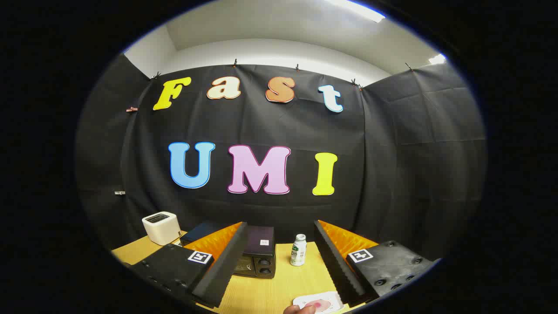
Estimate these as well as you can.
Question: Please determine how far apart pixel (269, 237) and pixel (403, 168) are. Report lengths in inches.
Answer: 37.1

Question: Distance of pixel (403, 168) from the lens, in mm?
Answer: 705

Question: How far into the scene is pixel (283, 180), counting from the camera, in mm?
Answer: 820

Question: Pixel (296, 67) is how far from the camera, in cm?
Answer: 92.9

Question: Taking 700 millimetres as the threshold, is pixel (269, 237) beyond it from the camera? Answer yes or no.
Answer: no

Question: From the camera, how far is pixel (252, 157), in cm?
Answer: 79.8

